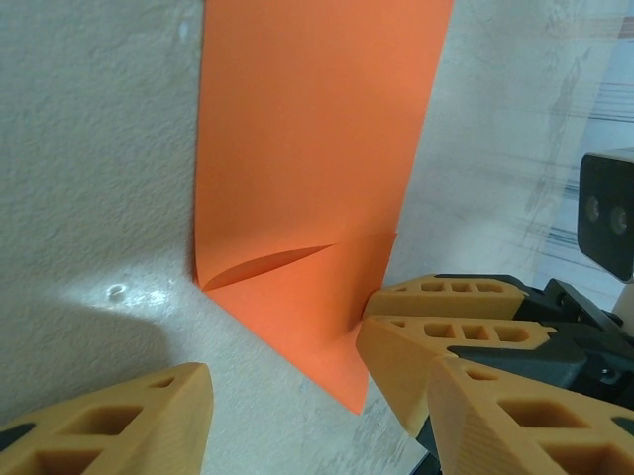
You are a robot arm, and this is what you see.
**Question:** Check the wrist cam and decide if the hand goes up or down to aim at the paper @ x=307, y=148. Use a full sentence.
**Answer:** As shown by the wrist cam, the gripper reaches the paper @ x=307, y=148 in aim by moving up.

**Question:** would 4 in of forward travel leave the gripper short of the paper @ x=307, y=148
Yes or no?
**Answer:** no

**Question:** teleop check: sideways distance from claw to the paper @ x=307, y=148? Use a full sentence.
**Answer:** Centering the tool tip on the paper @ x=307, y=148 calls for a sideways translation of 0.1 in to the left.

